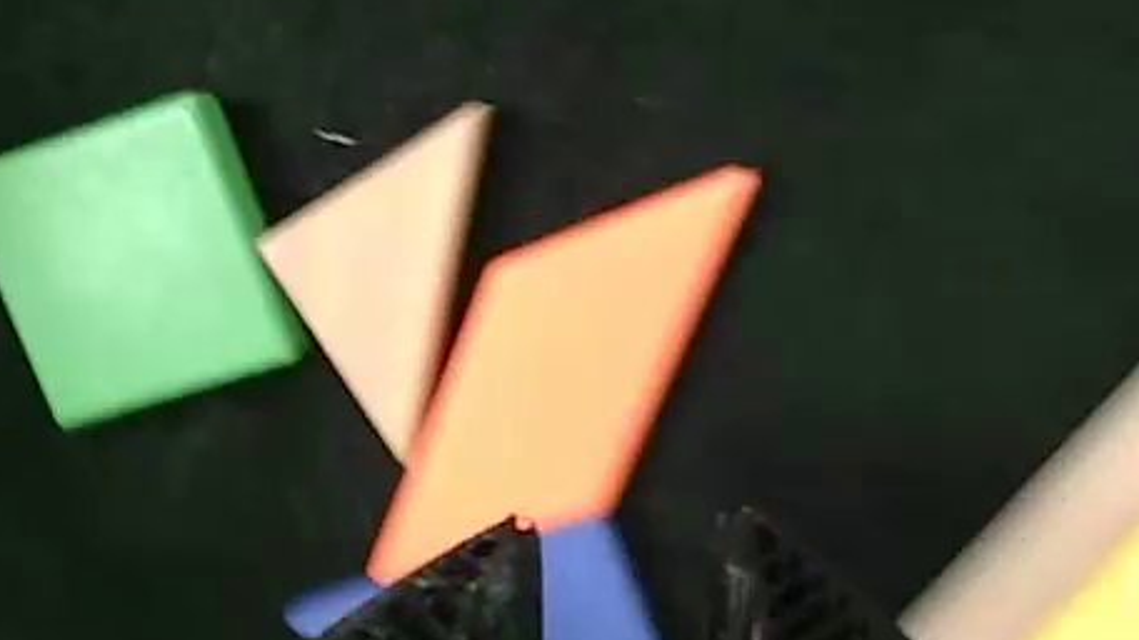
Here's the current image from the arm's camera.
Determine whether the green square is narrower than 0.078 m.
Yes
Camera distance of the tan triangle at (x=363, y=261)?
0.148 m
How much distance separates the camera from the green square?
0.146 m
